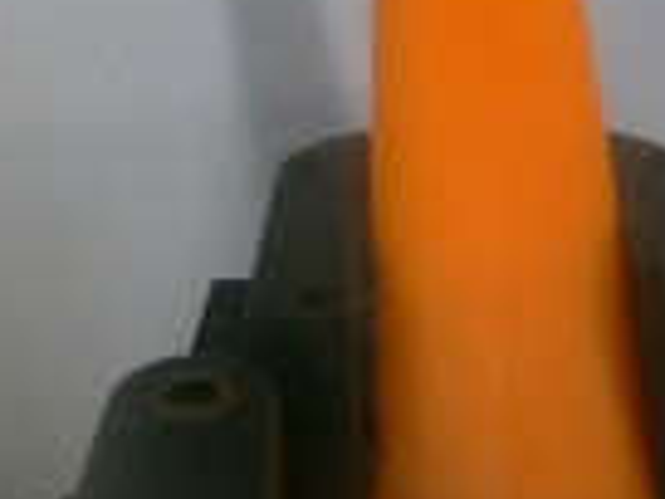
(1) how far away is the spot at 633,105 from the camera in this shot
Solution: approx. 18.5 centimetres
(2) In this picture, how far from the camera is the spot at 437,12?
Solution: approx. 10.3 centimetres
(3) What is the distance between the camera and the spot at 70,144?
Solution: approx. 17.9 centimetres
(4) In terms of distance to the camera, which is greater: the spot at 51,349 or the spot at 550,242?
Solution: the spot at 51,349
(5) whats closer to the camera the spot at 418,12 or the spot at 134,66
Solution: the spot at 418,12
(6) How long would a straight line from the spot at 134,66 to the spot at 550,242 be?
Solution: approx. 11.6 centimetres
